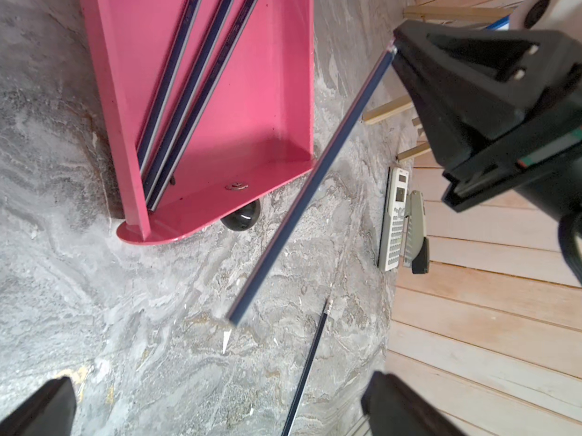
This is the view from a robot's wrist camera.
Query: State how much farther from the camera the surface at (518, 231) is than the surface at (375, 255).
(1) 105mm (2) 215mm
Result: (1) 105mm
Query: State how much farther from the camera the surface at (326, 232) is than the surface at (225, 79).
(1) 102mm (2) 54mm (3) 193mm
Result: (3) 193mm
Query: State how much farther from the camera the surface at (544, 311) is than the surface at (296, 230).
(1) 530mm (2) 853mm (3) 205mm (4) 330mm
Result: (4) 330mm
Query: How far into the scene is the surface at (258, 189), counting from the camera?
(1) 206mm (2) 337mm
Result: (1) 206mm
